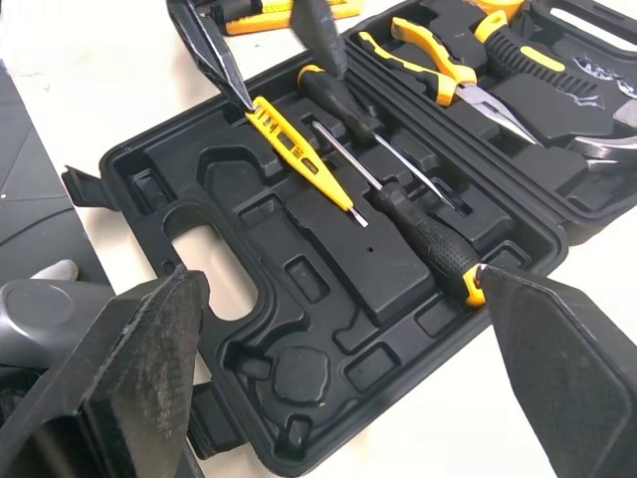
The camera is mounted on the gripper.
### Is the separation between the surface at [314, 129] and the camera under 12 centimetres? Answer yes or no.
no

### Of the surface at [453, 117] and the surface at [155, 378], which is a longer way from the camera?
surface at [453, 117]

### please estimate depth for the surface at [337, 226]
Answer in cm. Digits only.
23.0

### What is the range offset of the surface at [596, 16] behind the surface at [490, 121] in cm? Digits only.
4.6

